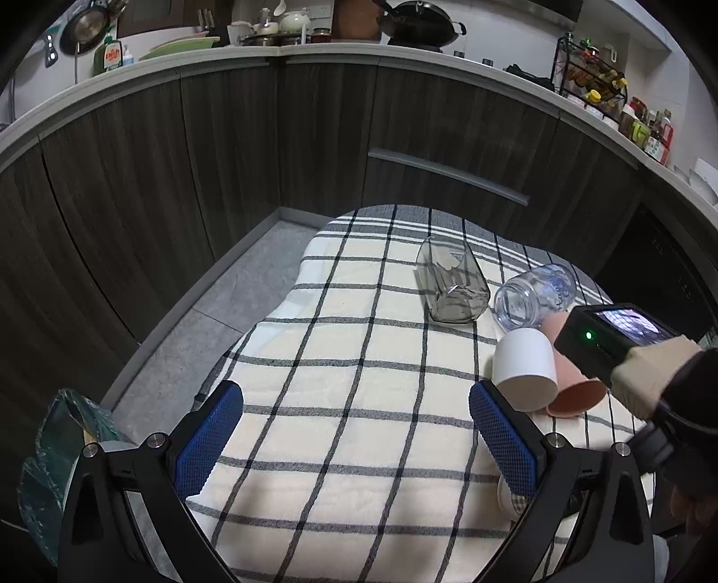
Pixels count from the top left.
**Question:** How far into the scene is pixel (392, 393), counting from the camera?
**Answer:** 241 mm.

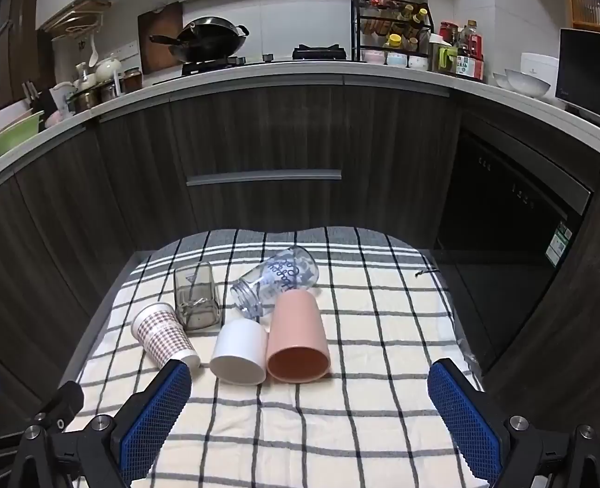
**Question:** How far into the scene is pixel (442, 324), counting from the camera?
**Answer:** 378 mm.

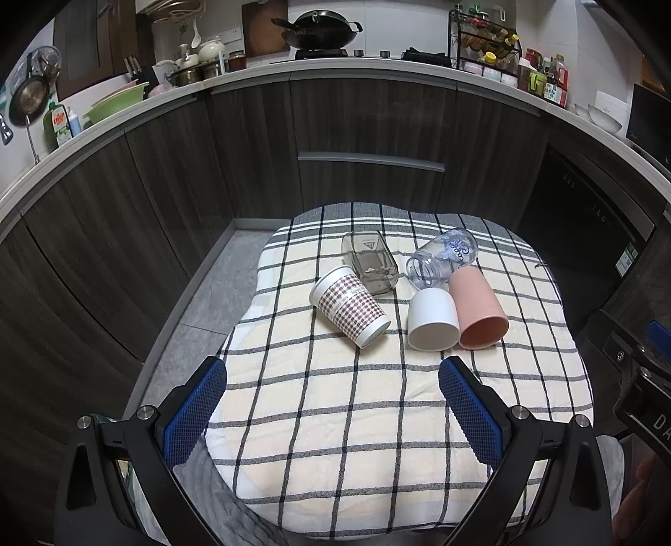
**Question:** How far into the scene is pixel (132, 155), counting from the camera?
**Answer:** 531 mm.

